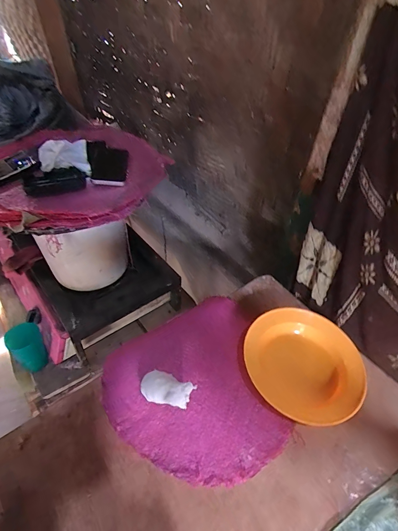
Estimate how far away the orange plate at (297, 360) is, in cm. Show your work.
Endpoints: (245, 366), (365, 367)
Physical span ≈ 22.4 cm
Apparent span = sqrt((365 - 245)^2 + (367 - 366)^2) = 120 px
Focal length ≈ 310 px
Distance from the camera = focal length * physical span / apparent span = 310 * 22.4 / 120 = 57.9 cm
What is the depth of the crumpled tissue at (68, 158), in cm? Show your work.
Endpoints: (38, 157), (87, 157)
Physical span ≈ 10.4 cm
Apparent span = 87 - 38 = 49 px
Distance from the camera = focal length * physical span / apparent span = 310 * 10.4 / 49 = 65.8 cm
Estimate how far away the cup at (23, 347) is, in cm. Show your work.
Endpoints: (17, 324), (36, 372)
Physical span ≈ 12.6 cm
Apparent span = sqrt((36 - 17)^2 + (372 - 324)^2) = 52 px
Distance from the camera = focal length * physical span / apparent span = 310 * 12.6 / 52 = 75.1 cm
